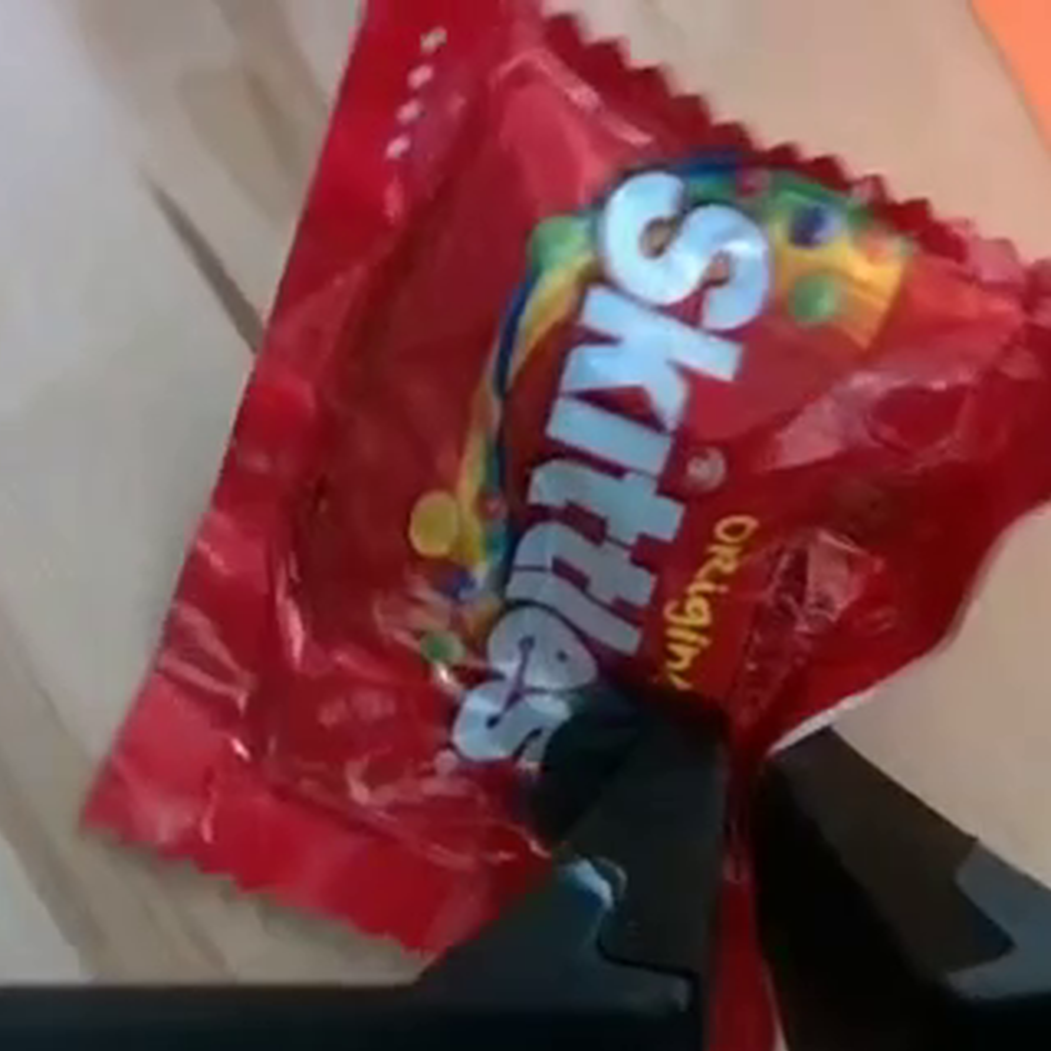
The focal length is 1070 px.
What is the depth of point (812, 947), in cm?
8.2
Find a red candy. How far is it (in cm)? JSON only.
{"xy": [668, 408], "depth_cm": 8.9}
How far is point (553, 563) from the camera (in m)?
0.09
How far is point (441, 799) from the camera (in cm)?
9.4
